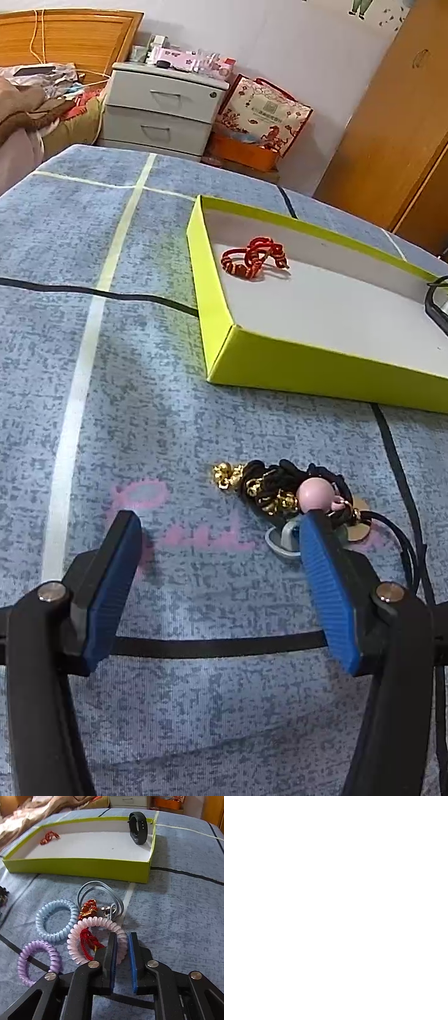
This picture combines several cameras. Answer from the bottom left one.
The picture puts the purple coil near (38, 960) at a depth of 12 cm.
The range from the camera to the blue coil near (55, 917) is 15 cm.
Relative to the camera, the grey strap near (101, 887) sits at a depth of 17 cm.
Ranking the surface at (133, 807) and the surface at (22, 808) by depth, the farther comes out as the surface at (22, 808).
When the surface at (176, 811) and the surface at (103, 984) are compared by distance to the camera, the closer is the surface at (103, 984).
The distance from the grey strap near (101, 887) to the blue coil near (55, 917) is 6 cm.
